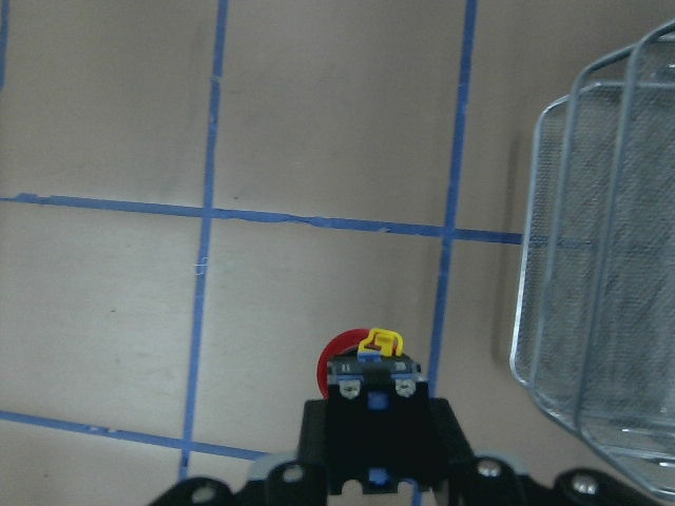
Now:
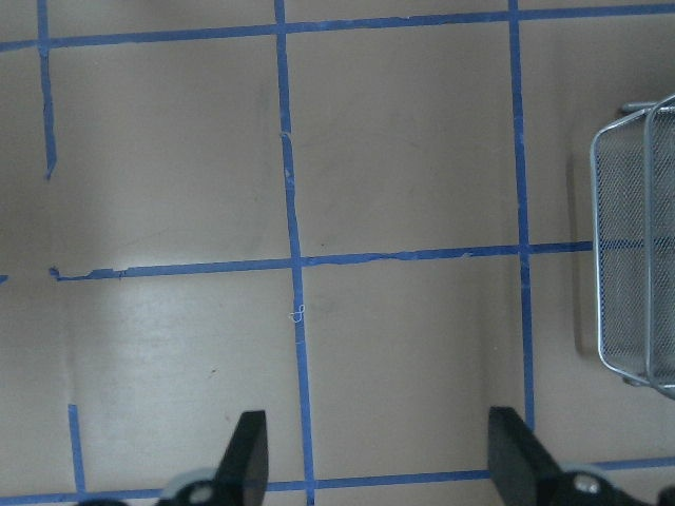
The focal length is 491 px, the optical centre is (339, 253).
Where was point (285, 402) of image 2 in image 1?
[176, 355]
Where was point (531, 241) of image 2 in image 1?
[457, 225]
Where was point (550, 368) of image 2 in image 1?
[459, 370]
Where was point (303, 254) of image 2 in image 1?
[215, 205]
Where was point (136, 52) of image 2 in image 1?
out of view
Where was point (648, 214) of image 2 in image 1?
[596, 213]
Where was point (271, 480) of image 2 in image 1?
[149, 432]
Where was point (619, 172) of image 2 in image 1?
[566, 160]
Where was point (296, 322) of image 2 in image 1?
[199, 274]
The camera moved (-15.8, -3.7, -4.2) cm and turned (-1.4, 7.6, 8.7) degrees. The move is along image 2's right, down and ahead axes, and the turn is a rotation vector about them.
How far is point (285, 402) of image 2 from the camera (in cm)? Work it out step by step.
Same point in image 1: (176, 355)
Lens distortion: small
Without the rotation = (176, 355) rotated by (1.4, -7.6, -8.7) degrees = (119, 377)
Disparity in x = 119 - 285 = -166 px
Pixels from centre = 119 - 339 = -220 px
Depth = (focal length · move right - pixels from centre · move ahead) / disparity = (491 · (-15.8) - (-220) · (-4.2)) / (-166) = (-7757.8 - 924) / (-166) = -8681.8 / (-166) = 52.3 cm
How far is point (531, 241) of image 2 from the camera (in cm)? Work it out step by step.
Same point in image 1: (457, 225)
Lens distortion: small
Without the rotation = (457, 225) rotated by (1.4, -7.6, -8.7) degrees = (384, 201)
Disparity in x = 384 - 531 = -147 px
Pixels from centre = 384 - 339 = 45 px
Depth = (focal length · move right - pixels from centre · move ahead) / disparity = (491 · (-15.8) - 45 · (-4.2)) / (-147) = (-7757.8 - (-189)) / (-147) = -7568.8 / (-147) = 51.5 cm
